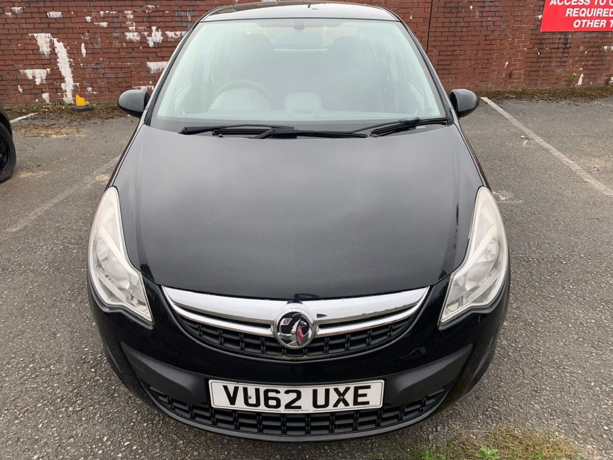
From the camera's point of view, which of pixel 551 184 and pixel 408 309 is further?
pixel 551 184

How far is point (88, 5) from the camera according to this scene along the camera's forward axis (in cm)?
725

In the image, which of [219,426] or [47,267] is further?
[47,267]

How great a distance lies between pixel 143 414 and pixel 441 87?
2110 millimetres

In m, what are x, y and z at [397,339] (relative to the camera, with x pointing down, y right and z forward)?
(0.34, 0.28, 1.51)

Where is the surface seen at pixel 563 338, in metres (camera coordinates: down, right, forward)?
(0.54, 1.28, 2.42)

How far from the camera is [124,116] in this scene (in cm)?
716

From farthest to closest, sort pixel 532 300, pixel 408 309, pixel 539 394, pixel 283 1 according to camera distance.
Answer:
pixel 283 1 > pixel 532 300 > pixel 539 394 > pixel 408 309

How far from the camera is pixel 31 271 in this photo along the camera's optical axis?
10.0 feet

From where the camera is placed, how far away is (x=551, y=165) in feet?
16.0

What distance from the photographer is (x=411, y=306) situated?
1515 millimetres

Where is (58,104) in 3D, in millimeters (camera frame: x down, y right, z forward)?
(-1975, -3907, 7664)

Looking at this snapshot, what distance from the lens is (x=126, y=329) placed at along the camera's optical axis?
160 cm

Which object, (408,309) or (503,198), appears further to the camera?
(503,198)

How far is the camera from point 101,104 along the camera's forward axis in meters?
7.69

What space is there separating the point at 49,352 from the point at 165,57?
6.30 meters

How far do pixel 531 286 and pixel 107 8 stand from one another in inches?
283

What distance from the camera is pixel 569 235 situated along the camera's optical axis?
3.46 m

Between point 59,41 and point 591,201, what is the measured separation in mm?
7440

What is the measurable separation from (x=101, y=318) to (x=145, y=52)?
688 centimetres

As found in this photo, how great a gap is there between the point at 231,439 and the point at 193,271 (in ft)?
2.56

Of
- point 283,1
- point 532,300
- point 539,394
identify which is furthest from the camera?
point 283,1

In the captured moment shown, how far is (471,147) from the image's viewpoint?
223 centimetres
